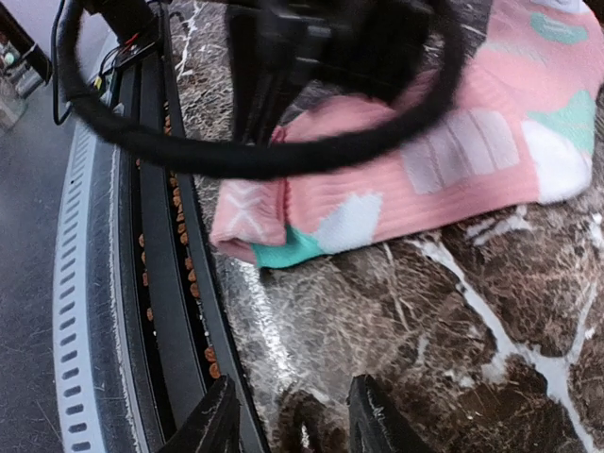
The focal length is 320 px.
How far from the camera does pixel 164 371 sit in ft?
0.438

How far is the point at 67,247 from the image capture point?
0.195 m

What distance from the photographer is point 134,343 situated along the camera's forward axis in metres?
0.145

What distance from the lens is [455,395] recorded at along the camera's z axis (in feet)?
0.317

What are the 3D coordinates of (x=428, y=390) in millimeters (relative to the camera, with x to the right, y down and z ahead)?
(50, 59, 101)

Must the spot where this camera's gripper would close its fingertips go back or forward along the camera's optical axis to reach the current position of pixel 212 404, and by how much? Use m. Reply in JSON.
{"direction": "back", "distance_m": 0.019}

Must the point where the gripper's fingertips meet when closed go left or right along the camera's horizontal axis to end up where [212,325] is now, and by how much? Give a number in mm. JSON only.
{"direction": "left", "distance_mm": 37}

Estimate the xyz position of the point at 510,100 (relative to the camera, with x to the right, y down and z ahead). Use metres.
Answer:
(0.109, -0.064, 0.129)

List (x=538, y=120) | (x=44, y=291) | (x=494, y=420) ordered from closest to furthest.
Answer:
1. (x=494, y=420)
2. (x=538, y=120)
3. (x=44, y=291)

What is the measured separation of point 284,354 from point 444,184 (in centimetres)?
9.7

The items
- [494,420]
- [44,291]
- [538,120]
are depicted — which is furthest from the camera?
[44,291]

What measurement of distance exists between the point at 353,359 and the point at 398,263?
0.140 feet

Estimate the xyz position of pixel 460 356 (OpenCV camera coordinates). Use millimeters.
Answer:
(62, 48, 103)

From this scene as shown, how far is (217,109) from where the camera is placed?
216mm

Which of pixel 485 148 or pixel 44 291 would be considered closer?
pixel 485 148

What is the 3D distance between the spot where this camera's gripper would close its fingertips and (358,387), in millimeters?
20

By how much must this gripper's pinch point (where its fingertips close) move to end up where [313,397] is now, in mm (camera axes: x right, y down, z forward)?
(8, 13, 19)

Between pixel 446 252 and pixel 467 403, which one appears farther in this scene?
pixel 446 252

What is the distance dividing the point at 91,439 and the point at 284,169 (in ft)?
0.569

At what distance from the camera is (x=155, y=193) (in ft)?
0.629

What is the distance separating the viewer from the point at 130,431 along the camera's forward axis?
11.9cm

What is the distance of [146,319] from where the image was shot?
0.513ft

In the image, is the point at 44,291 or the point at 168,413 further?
the point at 44,291

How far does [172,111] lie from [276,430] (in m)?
0.232

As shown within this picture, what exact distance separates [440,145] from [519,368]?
0.098m

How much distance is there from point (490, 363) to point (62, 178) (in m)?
0.335

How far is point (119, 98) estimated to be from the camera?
28.8cm
